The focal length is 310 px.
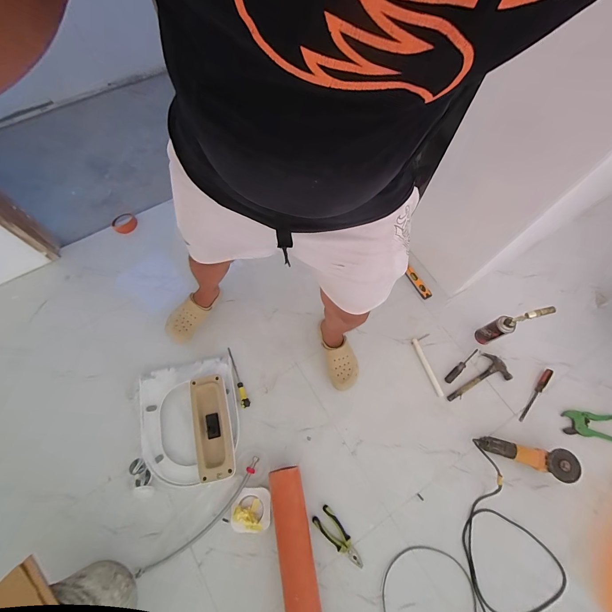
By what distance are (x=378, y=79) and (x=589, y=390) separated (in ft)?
4.70

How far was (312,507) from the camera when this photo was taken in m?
0.98

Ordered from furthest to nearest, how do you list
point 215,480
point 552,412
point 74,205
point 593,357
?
point 74,205 > point 593,357 > point 552,412 > point 215,480

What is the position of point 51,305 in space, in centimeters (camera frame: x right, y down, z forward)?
(-99.2, -0.1, 122.2)

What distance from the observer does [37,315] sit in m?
1.20

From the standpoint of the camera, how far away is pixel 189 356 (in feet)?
3.75

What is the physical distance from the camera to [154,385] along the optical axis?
3.557 feet

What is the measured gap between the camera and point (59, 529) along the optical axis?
94.7cm

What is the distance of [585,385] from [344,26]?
1.47 m

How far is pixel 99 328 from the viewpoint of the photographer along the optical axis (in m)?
1.27

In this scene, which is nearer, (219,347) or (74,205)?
(219,347)

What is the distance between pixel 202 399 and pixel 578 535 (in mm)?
1202

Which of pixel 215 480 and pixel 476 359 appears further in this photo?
pixel 476 359

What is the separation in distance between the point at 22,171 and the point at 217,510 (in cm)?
153.7

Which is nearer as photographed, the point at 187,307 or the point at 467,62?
the point at 467,62

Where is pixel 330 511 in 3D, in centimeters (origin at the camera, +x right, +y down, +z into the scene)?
(7.5, 63.8, 97.5)

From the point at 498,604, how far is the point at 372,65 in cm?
126.5

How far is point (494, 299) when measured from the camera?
1.30 meters

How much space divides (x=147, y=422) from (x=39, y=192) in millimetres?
1099

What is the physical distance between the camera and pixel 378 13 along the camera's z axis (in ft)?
0.57

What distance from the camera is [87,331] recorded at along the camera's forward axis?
124.9 cm

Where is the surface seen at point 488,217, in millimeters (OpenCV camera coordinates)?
(594, -287, 1016)

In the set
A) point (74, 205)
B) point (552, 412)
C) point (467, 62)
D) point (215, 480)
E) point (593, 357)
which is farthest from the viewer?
point (74, 205)
